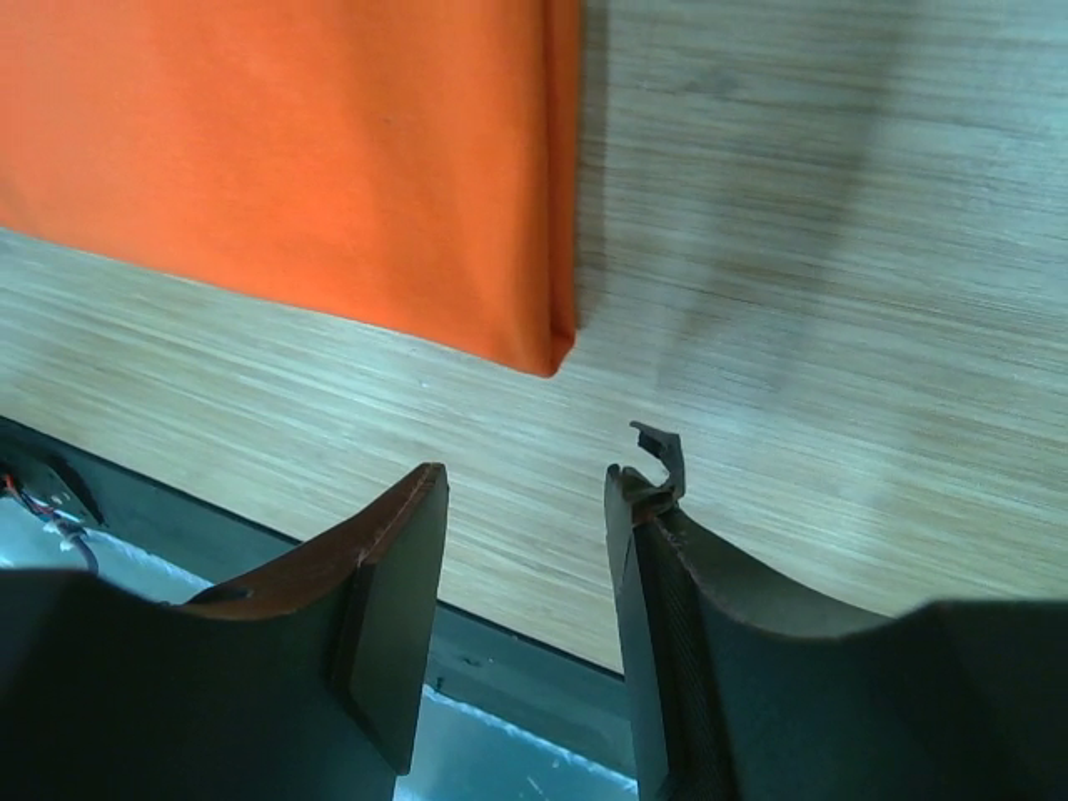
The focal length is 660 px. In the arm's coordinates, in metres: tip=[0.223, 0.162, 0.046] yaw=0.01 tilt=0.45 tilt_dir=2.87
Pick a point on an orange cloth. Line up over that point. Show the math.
Orange cloth: pixel (361, 159)
Where the gripper would land: (585, 380)
Gap right in the picture ~ -0.049 m
Gap up in the picture ~ 0.057 m
Picture right, in the arm's axes = (cos(yaw), sin(yaw)) = (cos(0.01), sin(0.01)) = (1.000, 0.010)
Picture up, in the arm's axes = (-sin(yaw), cos(yaw)) = (-0.010, 1.000)
Move = gap right * picture right + gap up * picture up = -0.049 * (1.000, 0.010) + 0.057 * (-0.010, 1.000) = (-0.050, 0.057) m
Target = tip + move = (0.223, 0.162) + (-0.050, 0.057) = (0.173, 0.219) m
Distance to move = sqrt((-0.050)**2 + 0.057**2) = 0.076 m
Lined up to begin with (within 0.02 m)? 0.076 >= 0.02, so no
